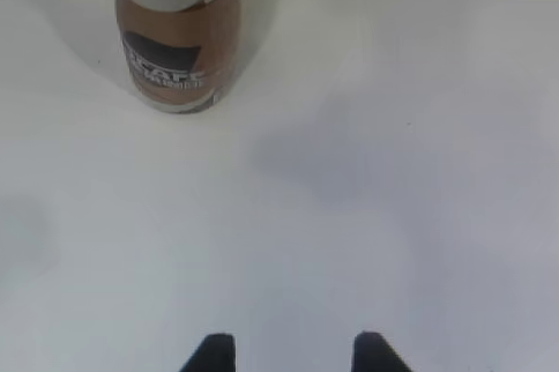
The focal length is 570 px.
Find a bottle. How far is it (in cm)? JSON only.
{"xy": [176, 12], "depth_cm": 23.0}
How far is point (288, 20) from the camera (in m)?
0.352
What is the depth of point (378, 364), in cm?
10.2
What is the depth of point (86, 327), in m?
0.309
